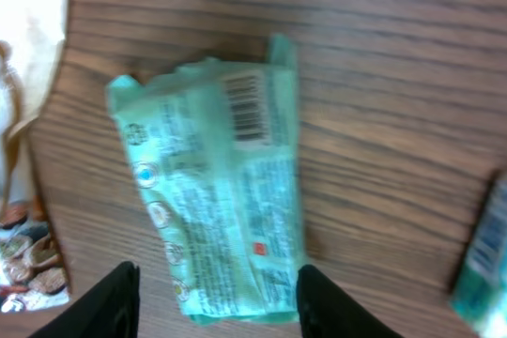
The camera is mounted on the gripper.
Does the teal packet located at (207, 121) lie closer than 90 mm to the tips of the claw? (Y/N)

Y

Which way and how far, on each of its three axes, should the hand travel to reach the small barcode located at (243, 87)?

6 mm to the right, 51 mm up, 41 mm forward

